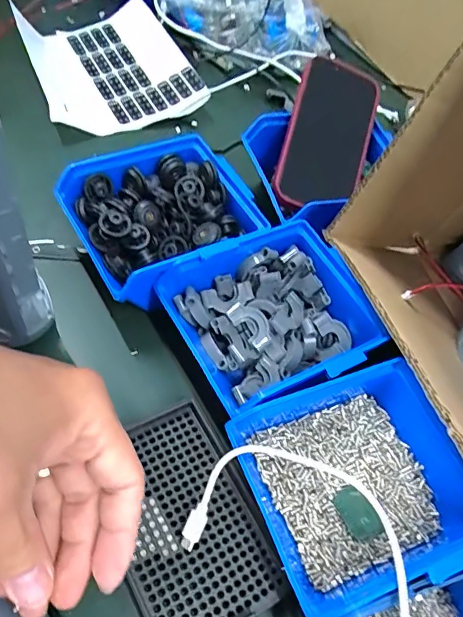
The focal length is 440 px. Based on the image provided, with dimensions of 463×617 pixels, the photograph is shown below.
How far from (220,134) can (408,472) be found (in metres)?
0.411

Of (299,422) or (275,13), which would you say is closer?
(299,422)

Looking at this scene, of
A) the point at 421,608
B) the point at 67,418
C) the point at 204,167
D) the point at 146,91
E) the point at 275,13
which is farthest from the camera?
the point at 275,13

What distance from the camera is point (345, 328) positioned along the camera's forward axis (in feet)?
1.120

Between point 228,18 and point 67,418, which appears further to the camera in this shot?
point 228,18

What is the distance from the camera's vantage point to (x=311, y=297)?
354mm

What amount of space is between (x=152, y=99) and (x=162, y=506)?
17.39 inches

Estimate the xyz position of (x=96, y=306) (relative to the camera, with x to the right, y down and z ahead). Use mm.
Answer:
(-111, -1, 351)

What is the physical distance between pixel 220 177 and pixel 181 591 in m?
0.302

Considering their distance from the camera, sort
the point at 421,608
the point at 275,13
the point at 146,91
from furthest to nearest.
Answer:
the point at 275,13 → the point at 146,91 → the point at 421,608

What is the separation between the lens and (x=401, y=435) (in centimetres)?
30.8

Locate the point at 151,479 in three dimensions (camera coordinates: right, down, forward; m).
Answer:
(-0.052, 0.110, 0.266)

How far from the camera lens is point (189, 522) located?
0.247 m

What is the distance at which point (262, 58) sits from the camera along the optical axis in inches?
22.88

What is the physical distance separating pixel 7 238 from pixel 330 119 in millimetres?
576

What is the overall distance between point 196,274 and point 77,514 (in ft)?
0.611

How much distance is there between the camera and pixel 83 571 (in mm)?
181

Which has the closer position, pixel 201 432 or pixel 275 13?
pixel 201 432

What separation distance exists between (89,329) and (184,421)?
0.110 meters

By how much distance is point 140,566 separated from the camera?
0.236 metres

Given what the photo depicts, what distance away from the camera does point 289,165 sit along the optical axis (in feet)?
2.468

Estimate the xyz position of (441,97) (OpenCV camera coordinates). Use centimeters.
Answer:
(12.0, -11.9, 28.3)

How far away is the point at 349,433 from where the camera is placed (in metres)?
0.303
